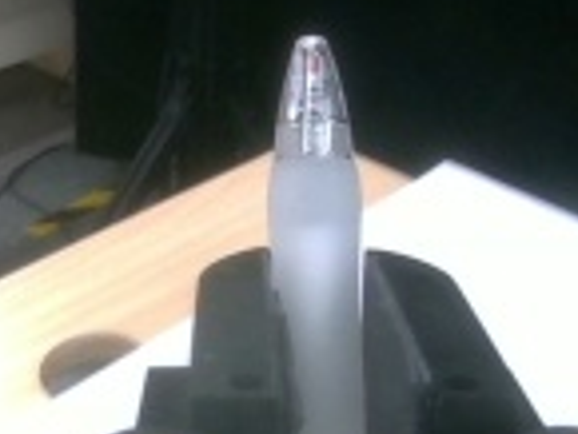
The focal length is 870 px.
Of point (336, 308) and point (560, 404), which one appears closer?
point (336, 308)

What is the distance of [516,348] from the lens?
376 mm

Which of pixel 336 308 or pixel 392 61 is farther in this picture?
pixel 392 61

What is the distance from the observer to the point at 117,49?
1594 mm

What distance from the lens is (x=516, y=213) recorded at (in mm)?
475

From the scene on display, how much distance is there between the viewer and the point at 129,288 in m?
0.423

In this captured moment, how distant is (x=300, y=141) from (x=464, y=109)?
3.416ft

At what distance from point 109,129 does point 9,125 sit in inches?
13.92

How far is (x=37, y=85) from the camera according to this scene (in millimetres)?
2107

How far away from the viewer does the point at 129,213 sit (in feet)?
5.295

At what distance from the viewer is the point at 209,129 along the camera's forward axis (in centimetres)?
147.3

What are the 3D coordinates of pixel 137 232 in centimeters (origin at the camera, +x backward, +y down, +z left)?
(-46.4, 0.9, 8.2)

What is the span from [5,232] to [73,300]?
4.106 ft

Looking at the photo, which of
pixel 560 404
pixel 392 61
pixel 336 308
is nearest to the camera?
pixel 336 308

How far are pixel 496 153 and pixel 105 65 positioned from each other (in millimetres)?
829

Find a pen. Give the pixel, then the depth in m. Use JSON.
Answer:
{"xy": [308, 316], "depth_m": 0.091}

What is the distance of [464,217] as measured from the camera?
0.465 m

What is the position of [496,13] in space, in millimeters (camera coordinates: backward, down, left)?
(-1032, -234, -237)
